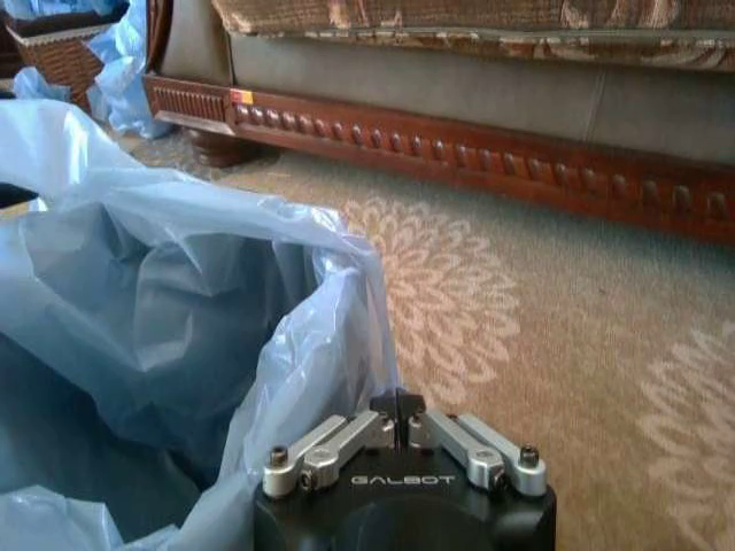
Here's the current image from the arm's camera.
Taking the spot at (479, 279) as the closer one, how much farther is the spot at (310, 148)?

approximately 0.141 metres

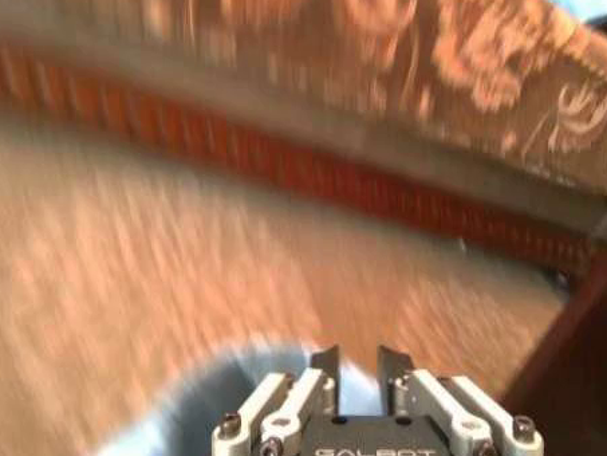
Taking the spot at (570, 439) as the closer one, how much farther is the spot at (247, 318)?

approximately 0.172 metres

